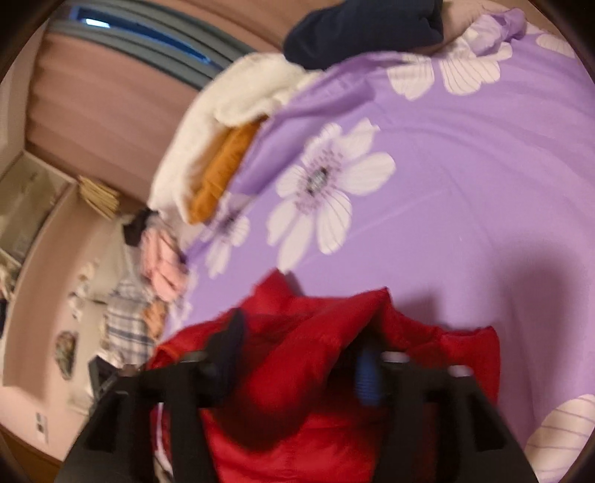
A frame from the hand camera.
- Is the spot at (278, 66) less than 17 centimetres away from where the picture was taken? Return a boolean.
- False
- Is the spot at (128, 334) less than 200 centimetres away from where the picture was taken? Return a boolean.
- True
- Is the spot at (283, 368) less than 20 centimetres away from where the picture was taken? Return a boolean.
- True
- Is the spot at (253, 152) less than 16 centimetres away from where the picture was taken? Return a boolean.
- False
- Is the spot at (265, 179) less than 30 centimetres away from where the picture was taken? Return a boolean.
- False
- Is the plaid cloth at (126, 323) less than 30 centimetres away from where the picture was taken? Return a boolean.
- False
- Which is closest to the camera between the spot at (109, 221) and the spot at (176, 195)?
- The spot at (176, 195)
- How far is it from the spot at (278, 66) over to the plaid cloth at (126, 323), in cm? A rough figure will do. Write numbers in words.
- Ninety-eight centimetres
